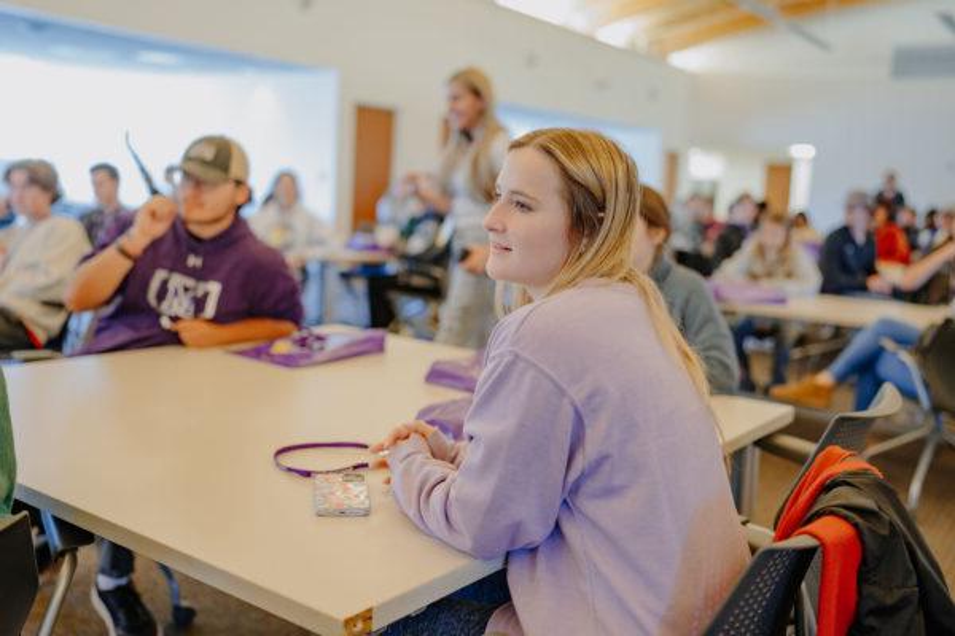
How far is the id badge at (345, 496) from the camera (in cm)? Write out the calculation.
Edge pixels: (313, 493), (369, 494)
True size ≈ 8.4 cm
Size in pixels = sqrt((369 - 313)^2 + (494 - 493)^2) = 56 px
Focal length ≈ 910 px
Distance from the camera = focal length * true size / size in pixels = 910 * 8.4 / 56 = 136.5 cm
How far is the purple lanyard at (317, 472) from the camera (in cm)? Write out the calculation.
Edge pixels: (275, 466), (369, 462)
True size ≈ 15.9 cm
Size in pixels = sqrt((369 - 275)^2 + (466 - 462)^2) = 94 px
Distance from the camera = focal length * true size / size in pixels = 910 * 15.9 / 94 = 153.9 cm
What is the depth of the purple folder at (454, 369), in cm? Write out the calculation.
Edge pixels: (427, 371), (480, 371)
True size ≈ 12.5 cm
Size in pixels = 480 - 427 = 53 px
Distance from the camera = focal length * true size / size in pixels = 910 * 12.5 / 53 = 214.6 cm
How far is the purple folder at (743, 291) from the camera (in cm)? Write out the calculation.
Edge pixels: (711, 290), (787, 296)
True size ≈ 37.2 cm
Size in pixels = sqrt((787 - 711)^2 + (296 - 290)^2) = 76 px
Distance from the camera = focal length * true size / size in pixels = 910 * 37.2 / 76 = 445.4 cm
